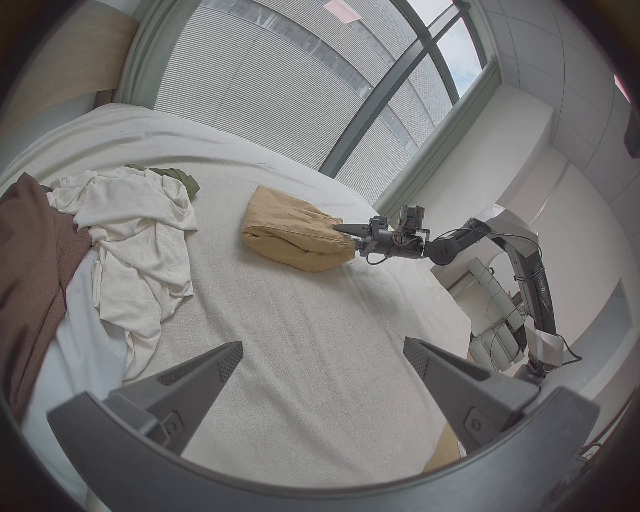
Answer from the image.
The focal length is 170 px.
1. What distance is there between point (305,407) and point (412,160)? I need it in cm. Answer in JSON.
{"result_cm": 201.0}
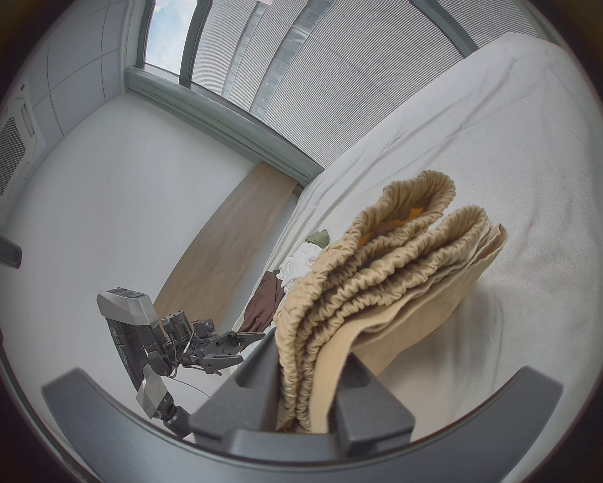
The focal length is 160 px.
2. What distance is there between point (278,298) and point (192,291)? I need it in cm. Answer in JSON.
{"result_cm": 64.6}
